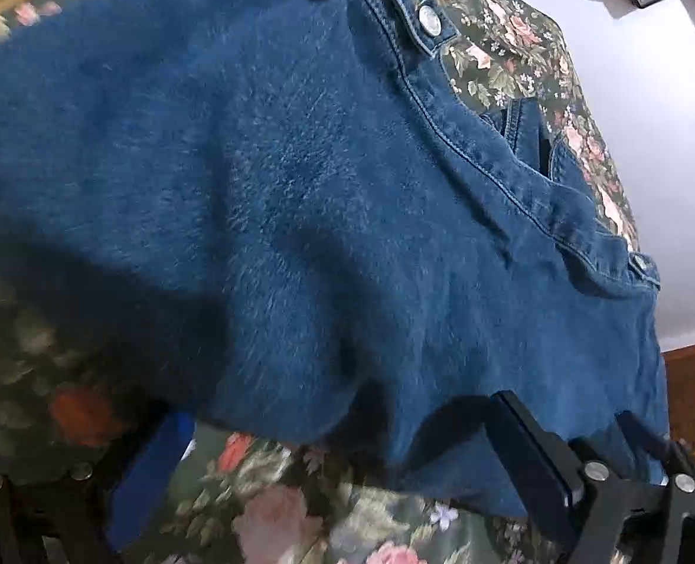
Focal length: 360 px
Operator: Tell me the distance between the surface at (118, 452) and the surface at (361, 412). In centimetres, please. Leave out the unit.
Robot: 7.6
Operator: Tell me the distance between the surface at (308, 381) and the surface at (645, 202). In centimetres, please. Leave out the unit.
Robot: 178.8
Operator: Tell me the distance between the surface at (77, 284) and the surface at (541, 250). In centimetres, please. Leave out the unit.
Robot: 22.7
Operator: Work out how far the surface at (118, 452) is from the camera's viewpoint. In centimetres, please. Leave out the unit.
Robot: 7.0
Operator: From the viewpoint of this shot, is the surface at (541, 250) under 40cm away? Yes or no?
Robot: Yes.
